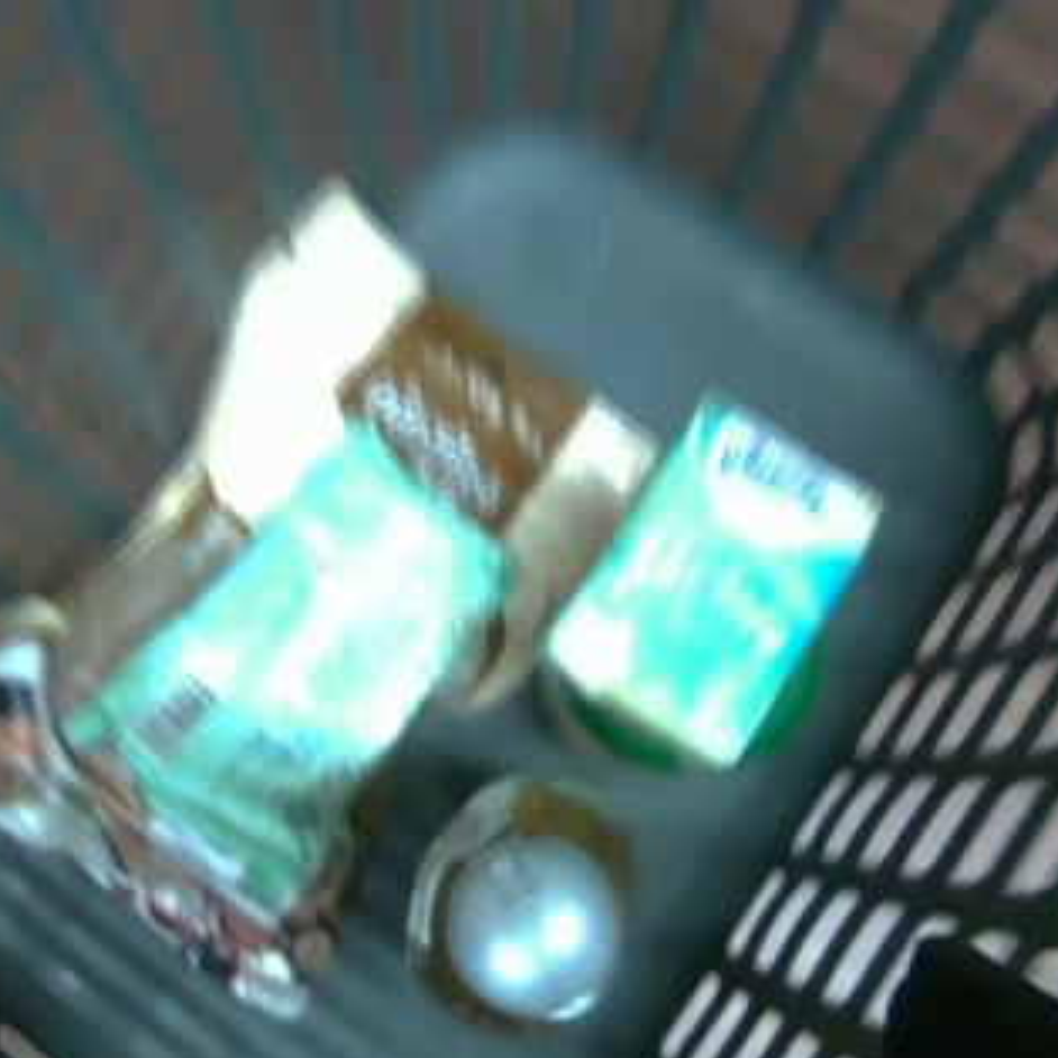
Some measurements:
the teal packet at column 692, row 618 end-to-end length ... 8 cm
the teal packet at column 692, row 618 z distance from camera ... 26 cm
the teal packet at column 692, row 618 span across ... 5 cm
